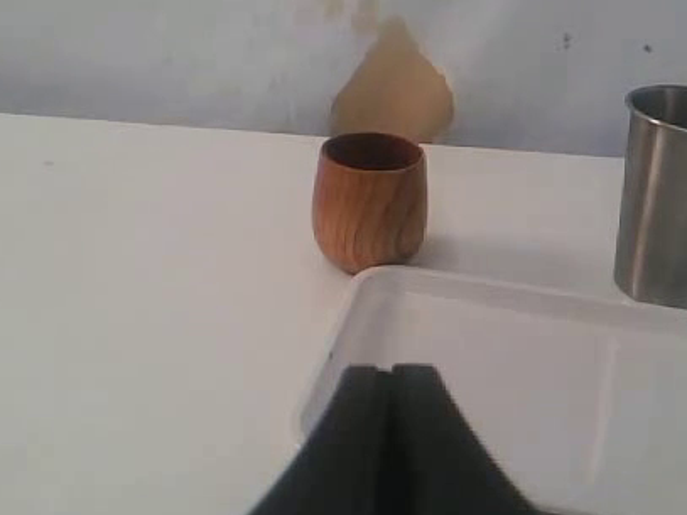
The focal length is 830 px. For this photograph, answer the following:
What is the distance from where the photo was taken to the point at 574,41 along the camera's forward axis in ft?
2.292

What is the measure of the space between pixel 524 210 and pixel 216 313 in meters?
0.259

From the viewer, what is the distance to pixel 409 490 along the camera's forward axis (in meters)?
0.091

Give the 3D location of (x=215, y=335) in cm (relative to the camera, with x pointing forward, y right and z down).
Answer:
(47.3, -7.2, 4.3)

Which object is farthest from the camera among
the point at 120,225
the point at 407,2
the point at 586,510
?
the point at 407,2

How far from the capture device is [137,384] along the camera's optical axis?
0.435 m

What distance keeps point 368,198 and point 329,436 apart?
0.395 m

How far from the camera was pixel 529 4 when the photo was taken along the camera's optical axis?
26.98 inches

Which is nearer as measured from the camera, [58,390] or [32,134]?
[58,390]

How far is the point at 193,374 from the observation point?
17.43 inches

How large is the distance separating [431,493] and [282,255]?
18.59 inches

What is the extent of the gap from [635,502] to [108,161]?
0.481m

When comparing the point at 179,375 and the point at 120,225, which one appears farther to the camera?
the point at 120,225

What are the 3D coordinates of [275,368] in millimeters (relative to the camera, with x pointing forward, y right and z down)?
(449, -36, 59)

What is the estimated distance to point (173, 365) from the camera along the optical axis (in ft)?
1.474

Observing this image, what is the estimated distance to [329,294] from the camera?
51.4 cm

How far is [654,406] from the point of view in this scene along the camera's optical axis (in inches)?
16.59

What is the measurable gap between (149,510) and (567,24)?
1.716ft

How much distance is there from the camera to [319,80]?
2.490ft

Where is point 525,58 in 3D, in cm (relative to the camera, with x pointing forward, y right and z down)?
(71.3, 16.0, -17.5)

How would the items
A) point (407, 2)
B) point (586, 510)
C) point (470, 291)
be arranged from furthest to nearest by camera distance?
point (407, 2), point (470, 291), point (586, 510)

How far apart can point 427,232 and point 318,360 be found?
0.622 ft
